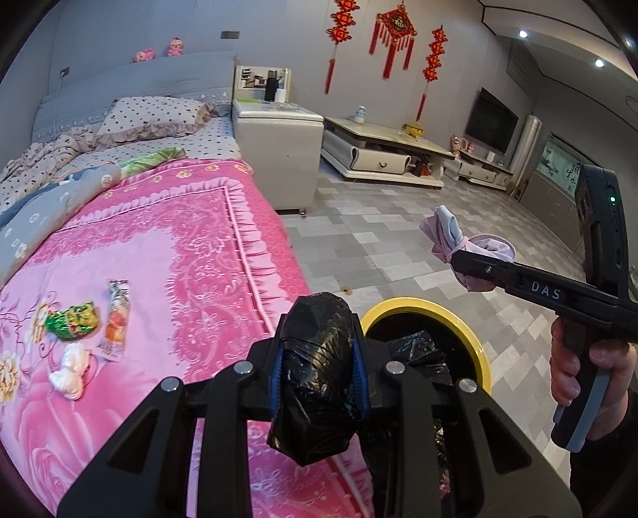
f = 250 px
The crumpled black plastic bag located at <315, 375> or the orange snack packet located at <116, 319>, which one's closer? crumpled black plastic bag
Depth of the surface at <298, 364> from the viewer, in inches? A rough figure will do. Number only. 3
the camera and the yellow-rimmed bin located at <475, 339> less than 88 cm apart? Yep.
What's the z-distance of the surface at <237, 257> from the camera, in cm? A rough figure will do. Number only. 38
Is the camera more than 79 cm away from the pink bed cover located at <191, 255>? Nope.
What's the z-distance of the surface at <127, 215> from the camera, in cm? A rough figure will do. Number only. 43
